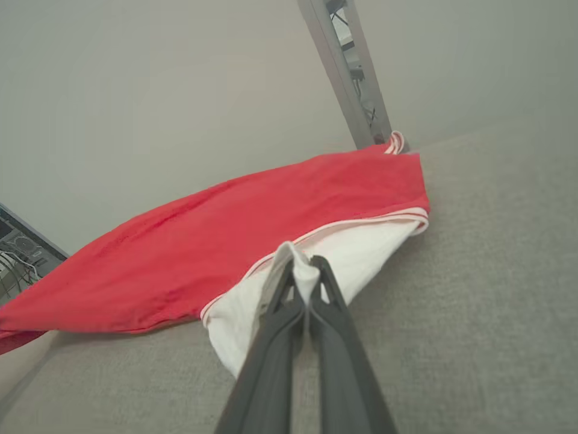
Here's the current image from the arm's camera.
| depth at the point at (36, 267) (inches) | 54.5 |
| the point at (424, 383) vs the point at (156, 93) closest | point at (424, 383) |
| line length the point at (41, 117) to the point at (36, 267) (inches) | 42.4 |
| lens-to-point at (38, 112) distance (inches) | 25.3 |
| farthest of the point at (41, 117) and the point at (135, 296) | point at (41, 117) |
